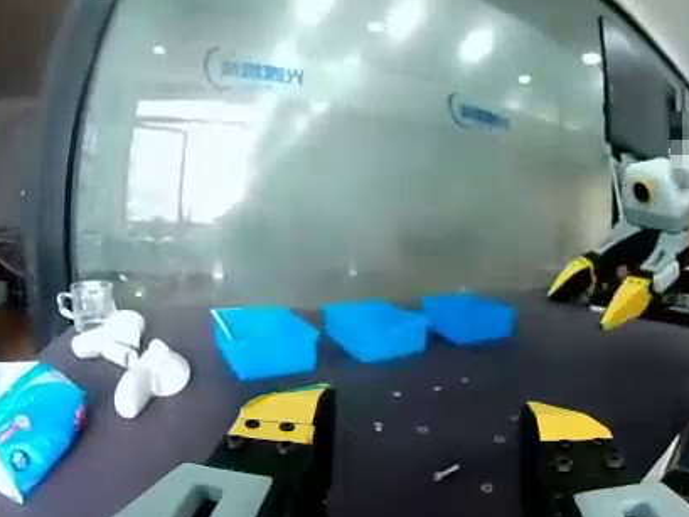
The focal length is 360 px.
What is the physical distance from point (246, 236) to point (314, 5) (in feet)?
1.923

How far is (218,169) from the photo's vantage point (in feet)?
2.366

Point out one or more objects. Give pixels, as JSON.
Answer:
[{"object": "glass cup", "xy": [88, 302]}, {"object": "tissue pack", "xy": [19, 425]}]

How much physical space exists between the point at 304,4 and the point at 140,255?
0.692 meters

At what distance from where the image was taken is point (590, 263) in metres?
0.287

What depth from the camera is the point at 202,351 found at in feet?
1.690

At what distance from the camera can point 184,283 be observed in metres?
0.723

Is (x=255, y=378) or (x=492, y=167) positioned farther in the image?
(x=492, y=167)

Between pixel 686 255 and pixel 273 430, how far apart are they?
0.364 m

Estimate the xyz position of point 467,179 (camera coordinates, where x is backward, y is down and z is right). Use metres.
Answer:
(-0.939, -0.223, 0.339)

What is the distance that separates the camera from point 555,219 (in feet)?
3.563

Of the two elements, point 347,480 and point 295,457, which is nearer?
point 295,457

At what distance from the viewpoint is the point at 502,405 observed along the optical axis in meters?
0.340

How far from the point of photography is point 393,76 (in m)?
0.829

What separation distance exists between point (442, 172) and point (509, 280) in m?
0.414

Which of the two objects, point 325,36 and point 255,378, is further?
point 325,36

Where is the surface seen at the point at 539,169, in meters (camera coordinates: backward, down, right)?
(-1.039, -0.301, 0.643)

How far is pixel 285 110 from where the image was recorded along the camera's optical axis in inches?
29.63
